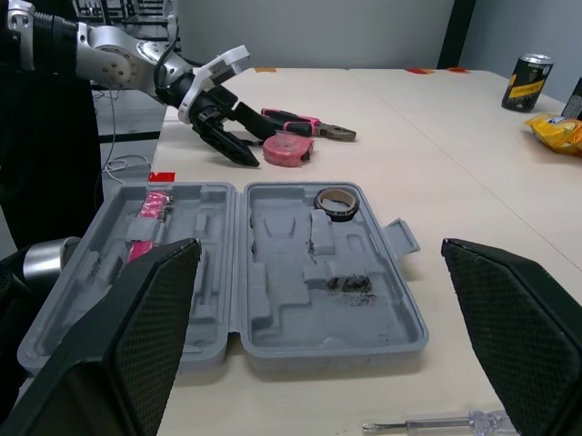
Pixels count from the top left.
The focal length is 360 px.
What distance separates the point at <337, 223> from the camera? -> 13 inches.
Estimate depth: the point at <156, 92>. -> 17 inches.
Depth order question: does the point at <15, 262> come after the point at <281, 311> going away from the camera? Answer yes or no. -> Yes.
